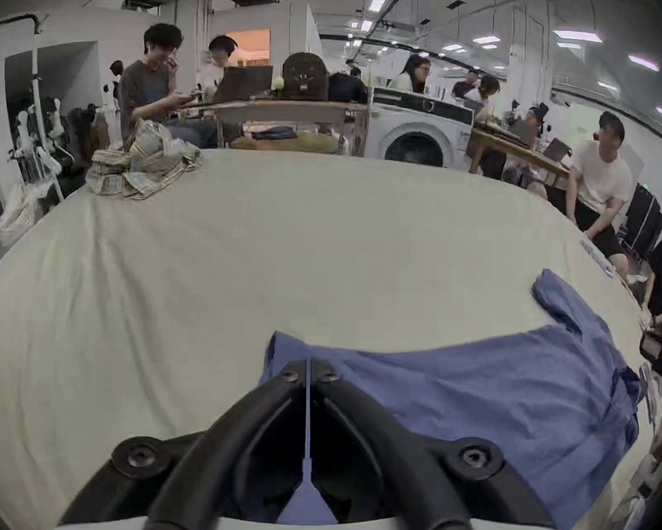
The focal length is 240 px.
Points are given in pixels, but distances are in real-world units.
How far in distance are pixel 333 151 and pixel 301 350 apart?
4.318 feet

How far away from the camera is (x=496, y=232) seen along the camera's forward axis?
47.0 cm

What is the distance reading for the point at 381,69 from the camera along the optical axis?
5.278 metres

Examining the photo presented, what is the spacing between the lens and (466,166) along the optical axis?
1.188m

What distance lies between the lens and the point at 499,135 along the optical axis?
1034 millimetres

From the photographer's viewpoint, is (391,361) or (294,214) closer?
(391,361)

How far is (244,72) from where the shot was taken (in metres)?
0.954

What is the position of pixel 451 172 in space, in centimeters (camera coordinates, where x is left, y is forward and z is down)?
(-47.4, 80.3, -34.6)

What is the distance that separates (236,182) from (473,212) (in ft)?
1.945

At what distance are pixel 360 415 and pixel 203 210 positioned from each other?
1.444 ft

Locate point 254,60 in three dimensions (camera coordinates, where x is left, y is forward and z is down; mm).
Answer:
(1646, 3985, -4806)

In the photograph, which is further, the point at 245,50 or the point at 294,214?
the point at 245,50

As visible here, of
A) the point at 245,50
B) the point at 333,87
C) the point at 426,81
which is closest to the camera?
the point at 333,87

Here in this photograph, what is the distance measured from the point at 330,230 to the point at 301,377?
12.36 inches

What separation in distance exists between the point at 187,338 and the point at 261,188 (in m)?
0.379

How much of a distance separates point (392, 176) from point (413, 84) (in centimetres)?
136.1

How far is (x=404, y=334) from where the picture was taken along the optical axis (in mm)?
251

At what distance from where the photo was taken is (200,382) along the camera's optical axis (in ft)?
0.587

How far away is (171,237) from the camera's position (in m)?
0.325

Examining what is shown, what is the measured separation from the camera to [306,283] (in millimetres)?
293

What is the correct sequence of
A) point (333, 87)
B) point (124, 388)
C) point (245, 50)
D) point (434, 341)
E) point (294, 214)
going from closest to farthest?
point (124, 388) < point (434, 341) < point (294, 214) < point (333, 87) < point (245, 50)

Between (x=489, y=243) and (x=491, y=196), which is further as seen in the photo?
(x=491, y=196)

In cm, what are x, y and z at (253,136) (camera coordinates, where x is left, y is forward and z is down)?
(55.6, 151.3, -94.8)
